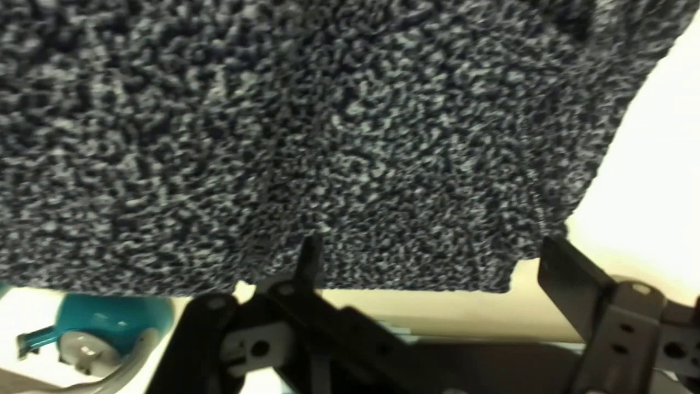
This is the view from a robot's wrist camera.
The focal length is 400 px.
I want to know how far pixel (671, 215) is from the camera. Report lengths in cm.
39.4 centimeters.
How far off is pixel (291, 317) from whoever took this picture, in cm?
10.4 centimeters.
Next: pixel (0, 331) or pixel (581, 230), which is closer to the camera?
Pixel (581, 230).
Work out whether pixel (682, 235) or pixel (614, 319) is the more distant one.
Pixel (682, 235).
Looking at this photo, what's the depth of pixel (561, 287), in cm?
14.3 centimeters.
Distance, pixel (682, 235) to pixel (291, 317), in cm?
46.0 centimeters.
